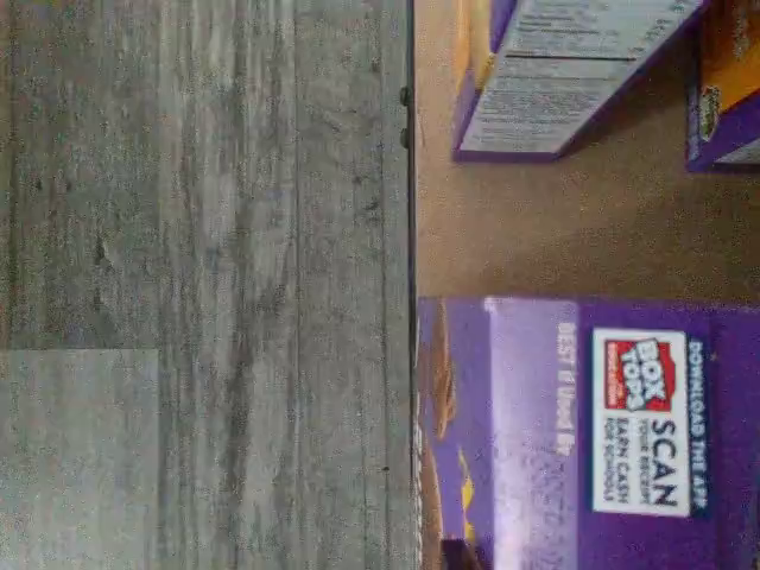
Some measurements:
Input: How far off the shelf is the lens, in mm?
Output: Around 328 millimeters.
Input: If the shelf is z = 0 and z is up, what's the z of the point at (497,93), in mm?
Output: Around 98 millimeters.
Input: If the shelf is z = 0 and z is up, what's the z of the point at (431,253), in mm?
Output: Around 0 millimeters.
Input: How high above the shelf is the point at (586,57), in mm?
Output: Around 129 millimeters.
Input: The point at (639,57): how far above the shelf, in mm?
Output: Around 130 millimeters.
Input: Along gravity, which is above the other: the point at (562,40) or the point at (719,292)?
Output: The point at (562,40).
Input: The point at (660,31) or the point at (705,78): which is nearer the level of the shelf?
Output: The point at (705,78).
